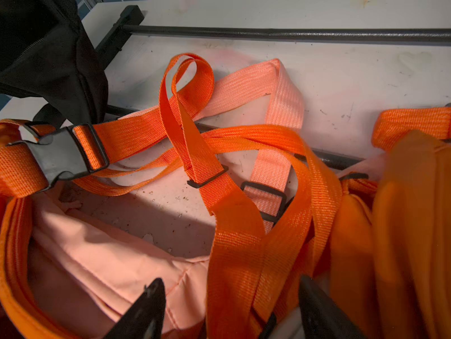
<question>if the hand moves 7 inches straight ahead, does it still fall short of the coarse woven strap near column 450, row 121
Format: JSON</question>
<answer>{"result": false}</answer>
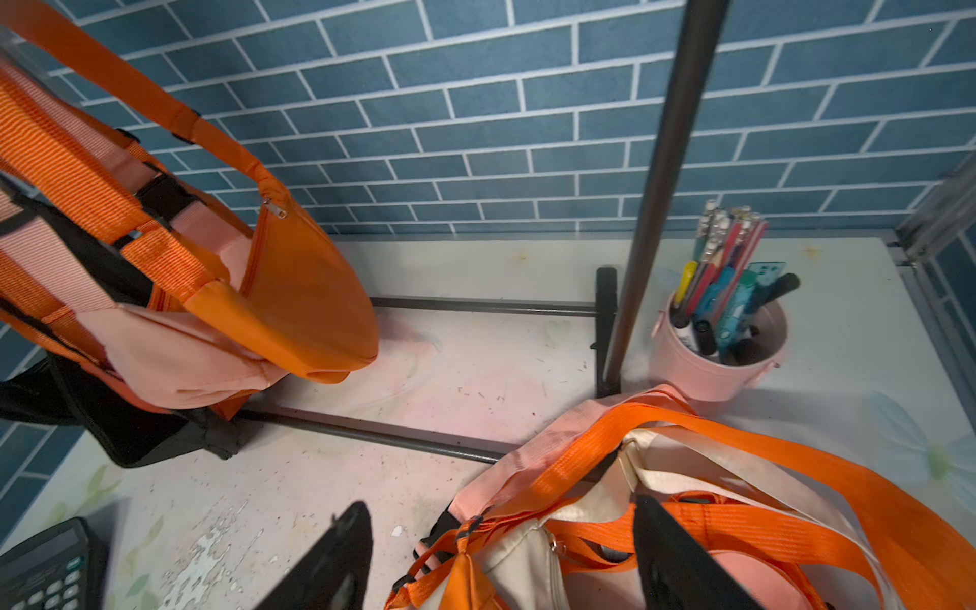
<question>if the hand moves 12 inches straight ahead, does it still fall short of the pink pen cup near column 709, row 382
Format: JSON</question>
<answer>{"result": false}</answer>
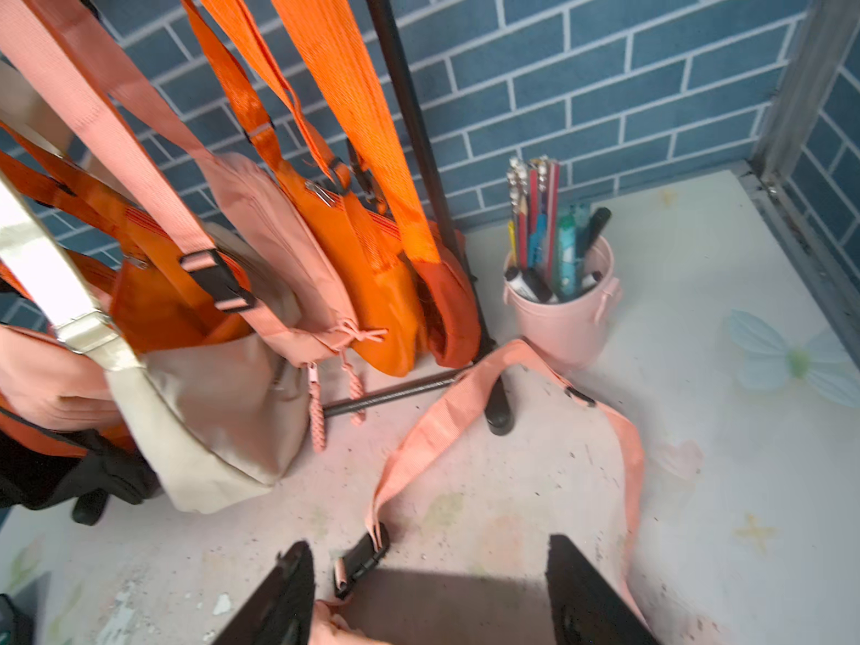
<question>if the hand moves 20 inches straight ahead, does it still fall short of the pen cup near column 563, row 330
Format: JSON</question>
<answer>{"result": false}</answer>
